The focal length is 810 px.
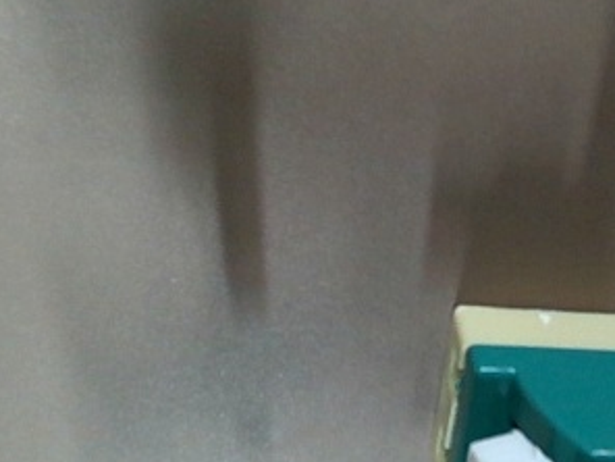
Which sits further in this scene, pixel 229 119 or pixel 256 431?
pixel 256 431

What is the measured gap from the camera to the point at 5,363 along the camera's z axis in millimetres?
188

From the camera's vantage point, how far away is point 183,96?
159 mm

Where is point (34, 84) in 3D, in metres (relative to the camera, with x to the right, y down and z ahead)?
(-0.049, -0.027, 0.160)

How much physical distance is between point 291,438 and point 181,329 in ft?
0.13

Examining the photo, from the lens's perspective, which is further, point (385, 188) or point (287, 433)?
point (287, 433)

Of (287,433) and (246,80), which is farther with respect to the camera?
(287,433)

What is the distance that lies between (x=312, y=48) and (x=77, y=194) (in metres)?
0.06

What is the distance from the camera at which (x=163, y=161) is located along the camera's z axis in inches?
6.50

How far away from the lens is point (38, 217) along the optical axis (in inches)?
6.77

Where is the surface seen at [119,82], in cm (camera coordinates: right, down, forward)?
(-3.4, -2.7, 15.8)

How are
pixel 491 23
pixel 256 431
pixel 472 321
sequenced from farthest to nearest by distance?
pixel 256 431, pixel 472 321, pixel 491 23

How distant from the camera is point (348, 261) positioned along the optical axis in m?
0.17

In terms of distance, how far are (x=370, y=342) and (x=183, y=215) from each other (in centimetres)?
5.0

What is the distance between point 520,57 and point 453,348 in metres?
0.07

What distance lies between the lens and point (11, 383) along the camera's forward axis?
0.625 feet

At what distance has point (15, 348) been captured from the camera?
186 millimetres

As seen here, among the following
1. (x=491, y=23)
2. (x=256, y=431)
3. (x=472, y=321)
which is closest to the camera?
(x=491, y=23)

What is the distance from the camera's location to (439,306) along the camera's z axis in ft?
0.58

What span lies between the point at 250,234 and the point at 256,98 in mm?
29

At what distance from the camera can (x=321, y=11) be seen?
0.493 ft

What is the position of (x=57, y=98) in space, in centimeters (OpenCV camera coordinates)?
(-4.6, -2.4, 16.1)

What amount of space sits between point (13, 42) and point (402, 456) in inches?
4.87
